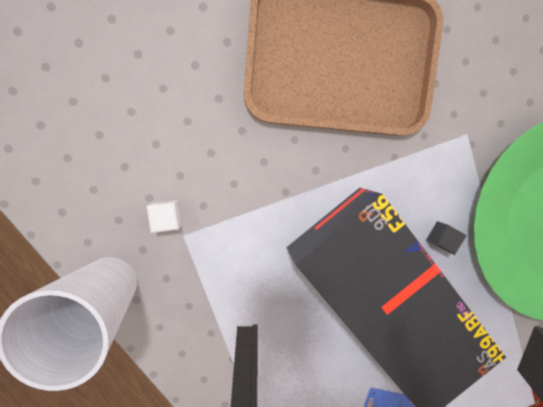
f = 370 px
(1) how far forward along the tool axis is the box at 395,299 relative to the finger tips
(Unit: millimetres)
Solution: 164 mm.
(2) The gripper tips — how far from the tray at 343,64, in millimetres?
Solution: 279 mm.
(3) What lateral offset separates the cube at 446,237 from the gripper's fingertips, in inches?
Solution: 5.2 in to the right.
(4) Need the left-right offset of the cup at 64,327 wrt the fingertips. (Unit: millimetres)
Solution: 193 mm to the left.
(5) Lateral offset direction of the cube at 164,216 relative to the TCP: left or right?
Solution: Left.
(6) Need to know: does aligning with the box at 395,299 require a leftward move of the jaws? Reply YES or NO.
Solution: NO.
